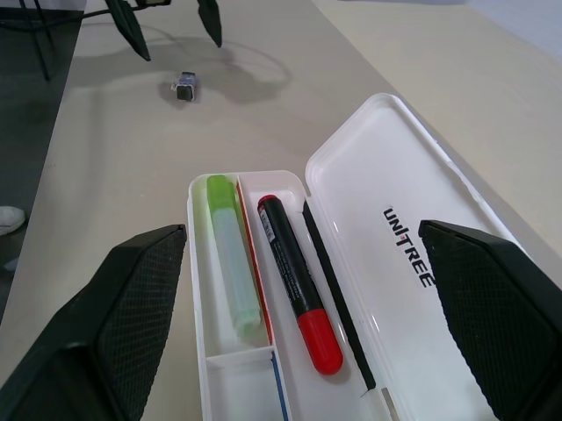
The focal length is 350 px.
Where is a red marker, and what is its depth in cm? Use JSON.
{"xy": [313, 320], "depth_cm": 20.0}
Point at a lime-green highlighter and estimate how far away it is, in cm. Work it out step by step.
Location: (221, 195)
Endpoints: (216, 175), (250, 334)
Apparent size = √((250 − 216)² + (334 − 175)²) = 163 px
Real size ≈ 11.5 cm
Depth = focal length × real size ÷ apparent size = 350 × 11.5 ÷ 163 = 24.7 cm
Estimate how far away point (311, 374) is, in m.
0.201
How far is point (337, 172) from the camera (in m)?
0.268
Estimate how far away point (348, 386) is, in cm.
19.8
